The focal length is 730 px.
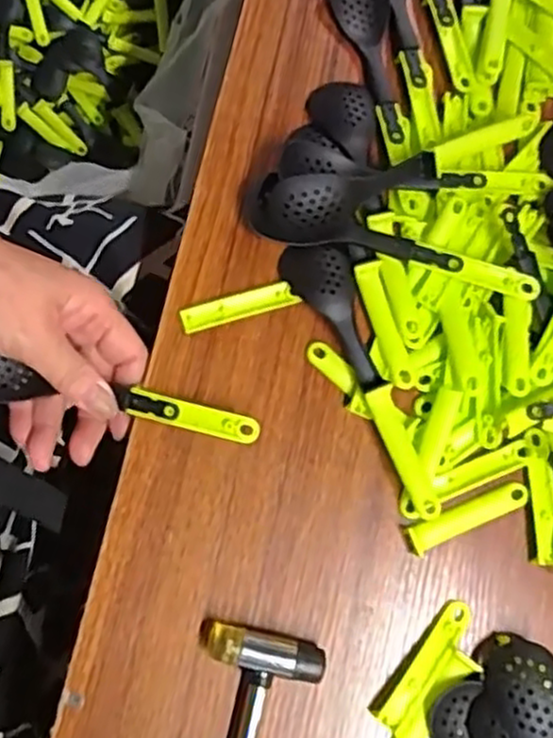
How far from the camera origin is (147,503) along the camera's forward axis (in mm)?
409

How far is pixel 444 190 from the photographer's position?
0.442 metres

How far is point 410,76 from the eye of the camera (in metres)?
0.464

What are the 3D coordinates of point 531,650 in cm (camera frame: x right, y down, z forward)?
(13.6, 14.9, 39.9)

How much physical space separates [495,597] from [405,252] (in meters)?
0.203

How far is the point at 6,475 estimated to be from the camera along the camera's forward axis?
437mm

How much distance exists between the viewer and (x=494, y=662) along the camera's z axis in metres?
0.400

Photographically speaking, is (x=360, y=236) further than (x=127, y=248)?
No

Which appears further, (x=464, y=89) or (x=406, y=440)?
(x=464, y=89)

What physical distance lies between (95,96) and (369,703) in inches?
28.62

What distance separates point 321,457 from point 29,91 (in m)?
0.647

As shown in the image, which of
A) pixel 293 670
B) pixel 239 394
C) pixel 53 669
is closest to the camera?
pixel 293 670

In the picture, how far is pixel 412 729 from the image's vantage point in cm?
39.7

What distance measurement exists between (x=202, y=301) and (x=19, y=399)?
12.0 cm

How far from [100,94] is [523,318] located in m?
0.630

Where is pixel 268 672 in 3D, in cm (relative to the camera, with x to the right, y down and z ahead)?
(-0.4, 15.6, 38.6)

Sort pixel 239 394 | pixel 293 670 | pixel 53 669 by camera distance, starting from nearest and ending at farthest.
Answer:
pixel 293 670
pixel 239 394
pixel 53 669

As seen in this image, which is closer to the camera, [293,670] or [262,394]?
[293,670]

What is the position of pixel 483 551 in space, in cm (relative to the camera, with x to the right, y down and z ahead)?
(11.8, 10.3, 42.2)

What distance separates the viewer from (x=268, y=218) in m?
0.426

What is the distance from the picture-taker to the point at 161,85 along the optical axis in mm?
746

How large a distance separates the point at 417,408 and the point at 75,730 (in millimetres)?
252

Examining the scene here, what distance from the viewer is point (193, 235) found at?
437 mm
